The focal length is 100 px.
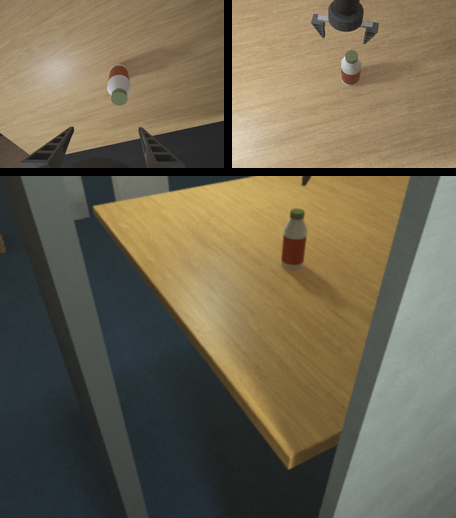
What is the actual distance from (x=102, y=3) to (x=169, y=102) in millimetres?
335

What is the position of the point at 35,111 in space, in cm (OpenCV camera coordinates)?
(-28.9, 10.3, 39.4)

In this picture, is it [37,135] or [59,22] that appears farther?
[37,135]

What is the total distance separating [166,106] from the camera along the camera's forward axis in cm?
35.3

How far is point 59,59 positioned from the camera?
293 millimetres

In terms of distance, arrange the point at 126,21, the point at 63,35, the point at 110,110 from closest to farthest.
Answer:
the point at 126,21, the point at 63,35, the point at 110,110

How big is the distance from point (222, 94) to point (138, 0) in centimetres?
36.7

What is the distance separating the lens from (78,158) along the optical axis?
705mm

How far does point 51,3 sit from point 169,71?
33.6 cm

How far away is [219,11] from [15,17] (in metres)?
0.463

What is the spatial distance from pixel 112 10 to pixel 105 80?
0.176 metres

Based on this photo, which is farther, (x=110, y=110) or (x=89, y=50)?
(x=110, y=110)

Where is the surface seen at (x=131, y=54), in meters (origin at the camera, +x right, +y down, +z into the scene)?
(0.051, -0.077, 0.278)

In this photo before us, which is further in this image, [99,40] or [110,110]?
[110,110]

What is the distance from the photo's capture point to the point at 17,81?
0.334 metres

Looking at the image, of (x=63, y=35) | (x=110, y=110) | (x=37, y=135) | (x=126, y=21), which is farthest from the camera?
(x=37, y=135)

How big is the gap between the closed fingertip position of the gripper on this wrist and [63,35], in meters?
0.249

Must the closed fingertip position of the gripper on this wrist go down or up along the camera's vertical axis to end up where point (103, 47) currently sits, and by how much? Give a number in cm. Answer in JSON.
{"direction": "up", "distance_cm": 15.3}

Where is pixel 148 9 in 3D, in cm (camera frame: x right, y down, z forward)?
(7.9, -16.4, 22.9)

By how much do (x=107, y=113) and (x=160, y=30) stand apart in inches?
11.74

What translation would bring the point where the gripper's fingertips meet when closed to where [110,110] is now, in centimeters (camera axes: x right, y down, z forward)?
(0.1, 3.9, 24.0)

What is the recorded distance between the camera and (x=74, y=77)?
318 millimetres

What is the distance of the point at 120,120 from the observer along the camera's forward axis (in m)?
0.394

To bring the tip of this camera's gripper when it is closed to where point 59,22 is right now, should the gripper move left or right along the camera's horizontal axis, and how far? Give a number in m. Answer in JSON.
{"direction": "left", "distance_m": 0.119}

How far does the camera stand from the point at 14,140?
487 mm

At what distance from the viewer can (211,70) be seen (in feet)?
0.942

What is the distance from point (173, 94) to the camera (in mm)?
330
